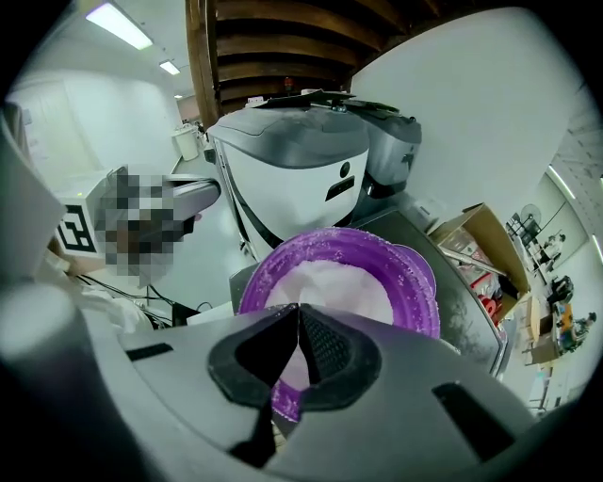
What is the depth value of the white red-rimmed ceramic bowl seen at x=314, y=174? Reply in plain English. I can't see the white red-rimmed ceramic bowl here.
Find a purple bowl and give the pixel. x=420, y=281
